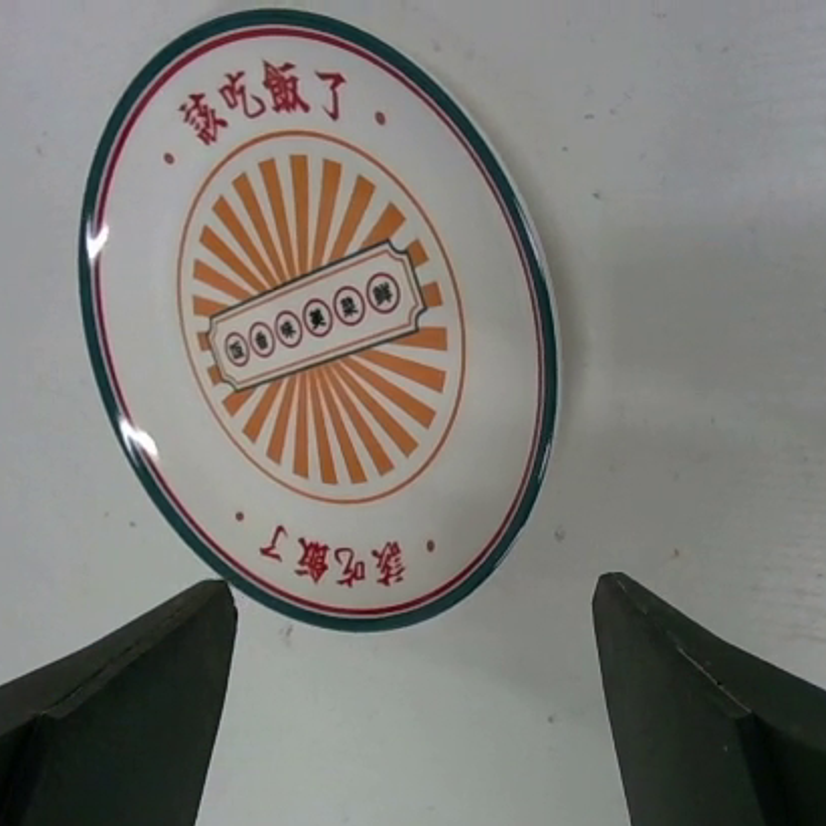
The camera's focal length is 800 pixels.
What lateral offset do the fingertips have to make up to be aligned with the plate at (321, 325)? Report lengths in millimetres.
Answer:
30 mm to the left
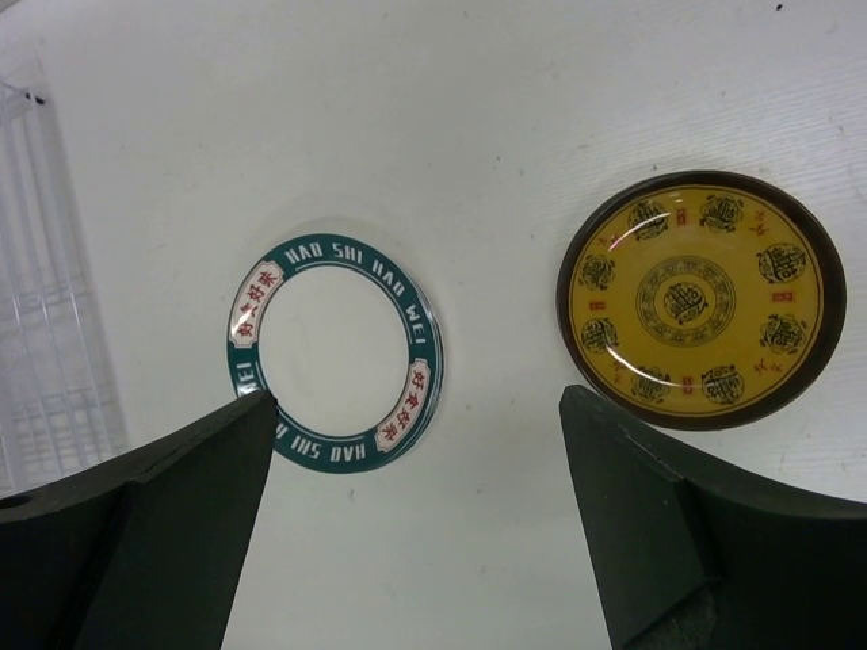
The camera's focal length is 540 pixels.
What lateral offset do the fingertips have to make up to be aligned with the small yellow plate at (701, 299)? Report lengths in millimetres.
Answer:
164 mm to the right
